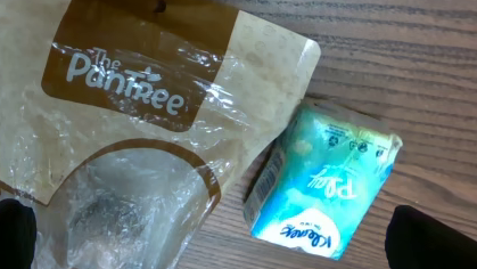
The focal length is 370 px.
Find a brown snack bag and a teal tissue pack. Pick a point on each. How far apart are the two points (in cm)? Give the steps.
Brown snack bag: pixel (146, 80), depth ~ 16.6 cm
Teal tissue pack: pixel (326, 171), depth ~ 17.5 cm
Difference across the image ~ 9.4 cm
Depth difference = 17.5 - 16.6 = 0.9 cm
Straight-line distance = sqrt(difference across the image**2 + depth difference**2) = sqrt(9.4**2 + 0.9**2) = 9.4 cm
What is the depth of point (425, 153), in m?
0.20
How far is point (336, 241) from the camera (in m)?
0.19
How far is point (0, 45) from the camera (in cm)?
15.5
